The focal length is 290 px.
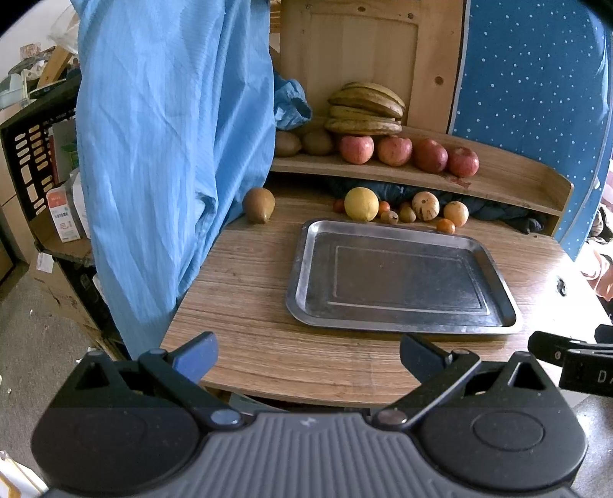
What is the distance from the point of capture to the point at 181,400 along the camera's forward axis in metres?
0.063

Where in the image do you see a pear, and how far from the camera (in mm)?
(259, 205), 414 mm

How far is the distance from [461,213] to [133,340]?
55.9 cm

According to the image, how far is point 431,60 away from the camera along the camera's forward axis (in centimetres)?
40.1

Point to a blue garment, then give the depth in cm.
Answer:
(165,153), 25.3 cm

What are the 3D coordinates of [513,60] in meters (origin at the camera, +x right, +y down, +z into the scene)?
(0.403, -0.403, 0.339)

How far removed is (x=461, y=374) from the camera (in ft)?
0.244

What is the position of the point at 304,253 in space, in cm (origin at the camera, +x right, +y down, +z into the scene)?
(-0.7, -1.3, 36.8)

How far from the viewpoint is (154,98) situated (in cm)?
22.3

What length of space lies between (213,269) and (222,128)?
0.190 meters

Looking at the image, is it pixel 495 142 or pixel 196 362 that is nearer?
pixel 196 362

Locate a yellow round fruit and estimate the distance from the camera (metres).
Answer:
(361,204), 0.432 metres

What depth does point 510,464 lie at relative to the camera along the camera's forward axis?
0.035m

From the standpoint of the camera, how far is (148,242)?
272 mm

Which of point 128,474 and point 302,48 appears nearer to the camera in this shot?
point 128,474

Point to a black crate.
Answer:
[35, 153]

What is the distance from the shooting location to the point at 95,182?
0.220 meters

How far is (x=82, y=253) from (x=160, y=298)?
13.61 inches

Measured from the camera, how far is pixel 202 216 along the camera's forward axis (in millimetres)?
335

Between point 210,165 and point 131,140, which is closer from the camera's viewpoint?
point 131,140

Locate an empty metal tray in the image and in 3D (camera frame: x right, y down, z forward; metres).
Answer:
(498, 318), at (0.247, 0.071, 0.308)

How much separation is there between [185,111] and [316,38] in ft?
1.122
